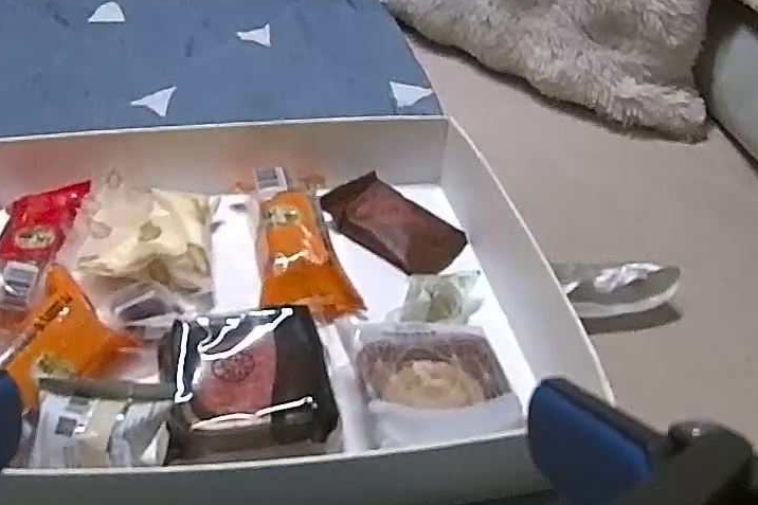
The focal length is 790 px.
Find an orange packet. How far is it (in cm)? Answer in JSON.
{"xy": [299, 263], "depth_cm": 42.5}
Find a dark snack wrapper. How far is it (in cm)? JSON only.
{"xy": [363, 210], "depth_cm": 48.7}
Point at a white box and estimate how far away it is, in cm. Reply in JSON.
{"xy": [428, 157], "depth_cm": 53.2}
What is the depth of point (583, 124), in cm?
64.1
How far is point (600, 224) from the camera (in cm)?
52.8
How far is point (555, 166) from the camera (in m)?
0.587
